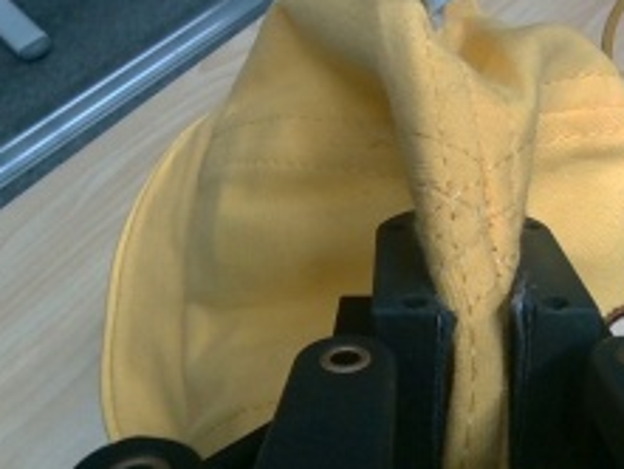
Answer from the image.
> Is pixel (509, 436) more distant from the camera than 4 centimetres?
yes
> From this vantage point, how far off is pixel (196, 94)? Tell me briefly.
Pixel (196, 94) is at a depth of 47 centimetres.
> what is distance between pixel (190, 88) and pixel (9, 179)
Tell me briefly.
The direct distance between pixel (190, 88) and pixel (9, 179) works out to 91 centimetres.
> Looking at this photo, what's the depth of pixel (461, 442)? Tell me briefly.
The camera is separated from pixel (461, 442) by 8 centimetres.
